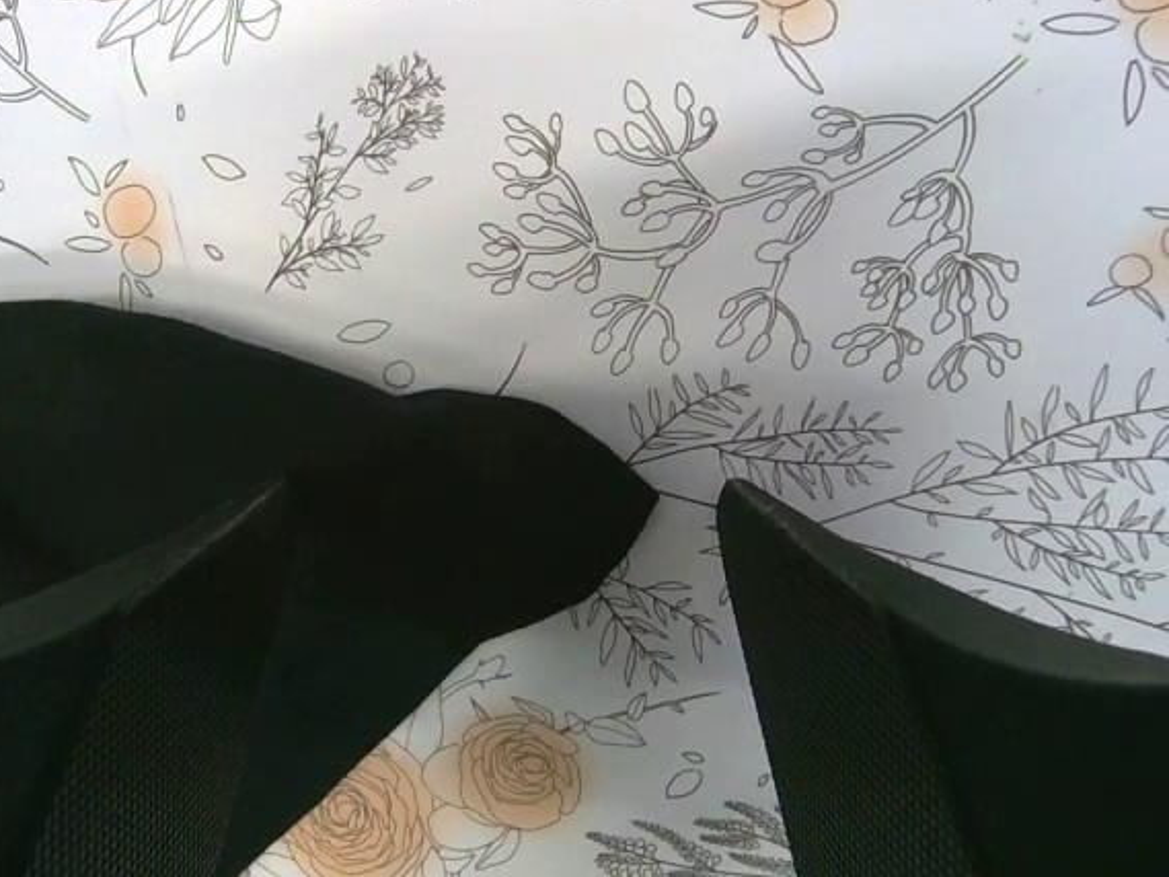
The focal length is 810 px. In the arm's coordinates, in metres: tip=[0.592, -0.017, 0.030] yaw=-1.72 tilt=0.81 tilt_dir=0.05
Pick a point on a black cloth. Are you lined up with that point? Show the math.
Black cloth: at (48, 446)
Where the gripper would land if lowered straight down: (513, 488)
Gap right in the image: about -0.100 m
Gap up in the image: about 0.005 m
Image right, in the arm's axes = (cos(yaw), sin(yaw)) = (cos(-1.72), sin(-1.72)) = (-0.149, -0.989)
Image up, in the arm's axes = (-sin(yaw), cos(yaw)) = (0.989, -0.149)
Move = gap right * image right + gap up * image up = -0.100 * (-0.149, -0.989) + 0.005 * (0.989, -0.149) = (0.020, 0.098) m
Goal = tip + move = (0.592, -0.017) + (0.020, 0.098) = (0.612, 0.081) m
Distance to move = sqrt(0.020^2 + 0.098^2) = 0.100 m
Lined up (within 0.02 m)? 0.100 >= 0.02, so no
